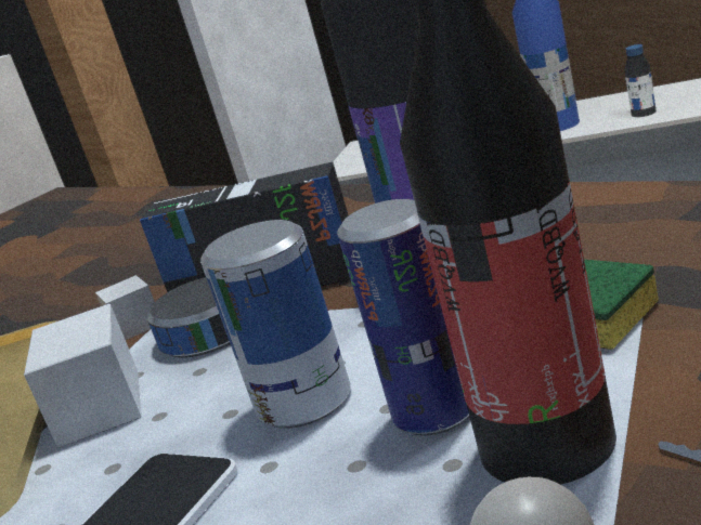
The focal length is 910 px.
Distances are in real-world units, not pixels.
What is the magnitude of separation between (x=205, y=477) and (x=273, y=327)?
98 millimetres

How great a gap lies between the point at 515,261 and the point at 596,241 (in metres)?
0.332

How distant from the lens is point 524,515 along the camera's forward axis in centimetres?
36.9

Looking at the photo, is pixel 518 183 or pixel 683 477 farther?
pixel 683 477

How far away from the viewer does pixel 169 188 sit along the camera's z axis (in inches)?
49.26

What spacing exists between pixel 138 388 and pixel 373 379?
7.61 inches

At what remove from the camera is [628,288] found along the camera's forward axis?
576mm

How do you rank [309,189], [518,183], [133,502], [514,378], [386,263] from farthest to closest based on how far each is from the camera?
[309,189] > [133,502] > [386,263] > [514,378] > [518,183]

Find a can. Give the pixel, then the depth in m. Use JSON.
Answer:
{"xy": [187, 322], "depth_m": 0.712}

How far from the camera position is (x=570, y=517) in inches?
14.57

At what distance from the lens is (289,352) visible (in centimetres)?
56.2

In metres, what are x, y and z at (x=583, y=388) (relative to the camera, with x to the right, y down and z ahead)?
(0.117, 0.063, 0.448)

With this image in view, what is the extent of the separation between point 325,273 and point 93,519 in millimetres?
312

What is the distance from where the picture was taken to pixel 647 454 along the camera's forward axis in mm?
466

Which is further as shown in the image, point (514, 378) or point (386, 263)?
point (386, 263)

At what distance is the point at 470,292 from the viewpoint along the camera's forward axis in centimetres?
42.9

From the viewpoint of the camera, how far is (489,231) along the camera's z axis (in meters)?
0.411

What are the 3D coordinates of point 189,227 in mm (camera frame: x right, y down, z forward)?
(-137, -30, 780)
